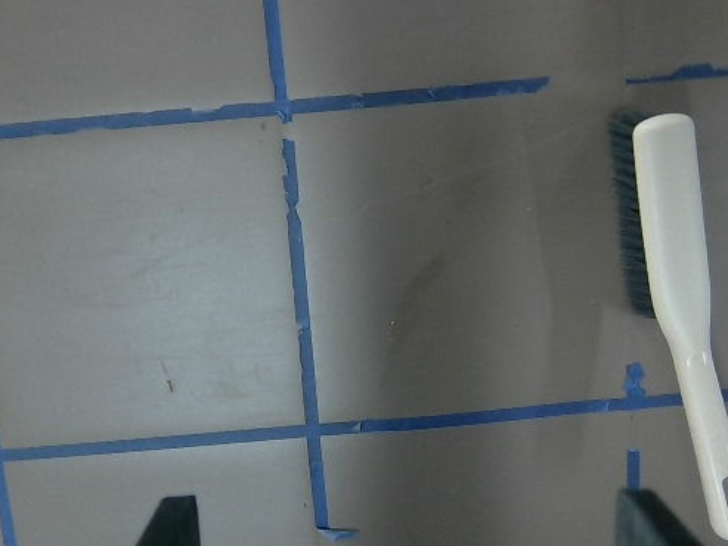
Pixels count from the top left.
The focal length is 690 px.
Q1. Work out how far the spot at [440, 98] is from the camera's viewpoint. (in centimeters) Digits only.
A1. 47.5

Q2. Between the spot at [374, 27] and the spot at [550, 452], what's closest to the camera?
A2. spot at [374, 27]

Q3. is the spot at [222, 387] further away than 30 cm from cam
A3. yes

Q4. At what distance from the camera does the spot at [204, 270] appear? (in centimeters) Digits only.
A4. 50.1

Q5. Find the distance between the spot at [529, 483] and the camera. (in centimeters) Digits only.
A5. 54.1

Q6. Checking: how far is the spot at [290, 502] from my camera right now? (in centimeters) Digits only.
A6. 54.2

